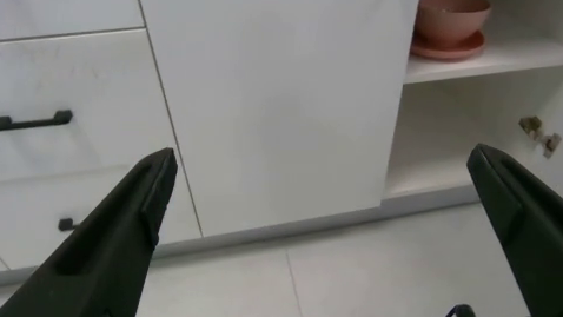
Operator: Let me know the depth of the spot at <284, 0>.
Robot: That's 53.1 cm.
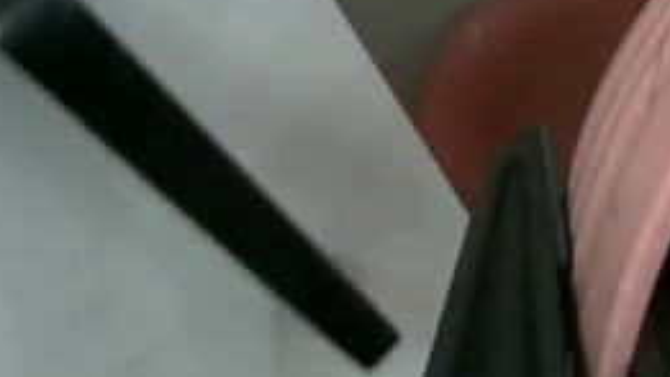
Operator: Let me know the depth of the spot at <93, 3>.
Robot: That's 13.0 cm.
